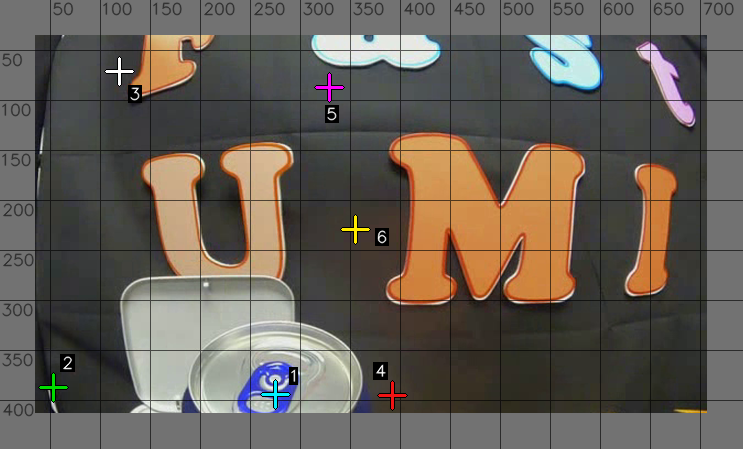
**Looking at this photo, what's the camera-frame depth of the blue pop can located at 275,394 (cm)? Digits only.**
9

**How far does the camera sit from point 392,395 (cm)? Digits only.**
64

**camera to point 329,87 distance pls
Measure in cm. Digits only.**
63

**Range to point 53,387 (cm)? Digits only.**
51

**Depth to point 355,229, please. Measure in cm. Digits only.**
61

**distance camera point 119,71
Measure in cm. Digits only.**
65

